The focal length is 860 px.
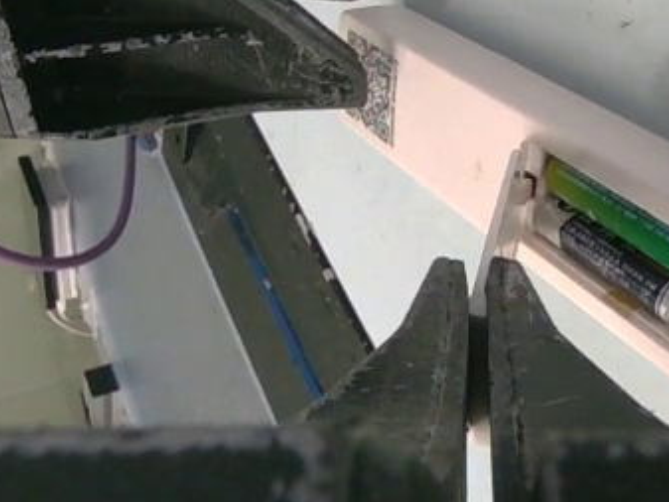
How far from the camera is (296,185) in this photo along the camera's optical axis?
0.358 m

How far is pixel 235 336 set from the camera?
18.54 inches

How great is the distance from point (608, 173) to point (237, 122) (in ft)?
0.874

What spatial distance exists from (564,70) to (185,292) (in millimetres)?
392

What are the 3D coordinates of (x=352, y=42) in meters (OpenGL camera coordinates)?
(0.005, 0.059, -0.240)

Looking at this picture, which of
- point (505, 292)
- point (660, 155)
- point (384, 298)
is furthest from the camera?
point (384, 298)

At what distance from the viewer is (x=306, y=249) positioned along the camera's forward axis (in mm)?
360

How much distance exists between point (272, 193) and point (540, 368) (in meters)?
0.296

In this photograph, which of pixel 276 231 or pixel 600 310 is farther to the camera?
pixel 276 231

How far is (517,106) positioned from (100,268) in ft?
2.244

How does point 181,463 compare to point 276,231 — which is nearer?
point 181,463

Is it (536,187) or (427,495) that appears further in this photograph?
(536,187)

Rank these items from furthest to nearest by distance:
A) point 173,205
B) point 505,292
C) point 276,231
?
1. point 173,205
2. point 276,231
3. point 505,292

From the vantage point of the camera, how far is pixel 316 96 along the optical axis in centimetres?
22.0

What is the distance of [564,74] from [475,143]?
0.088 feet

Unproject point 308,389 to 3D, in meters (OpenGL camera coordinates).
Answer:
(-0.009, -0.059, -0.383)

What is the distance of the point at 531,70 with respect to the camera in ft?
0.644

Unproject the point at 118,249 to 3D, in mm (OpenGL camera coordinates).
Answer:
(-167, 3, -721)

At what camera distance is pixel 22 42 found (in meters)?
0.199

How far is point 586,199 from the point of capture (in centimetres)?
16.7

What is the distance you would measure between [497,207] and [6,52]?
11.2cm

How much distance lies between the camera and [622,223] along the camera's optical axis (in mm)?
159

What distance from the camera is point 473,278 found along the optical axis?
0.231m
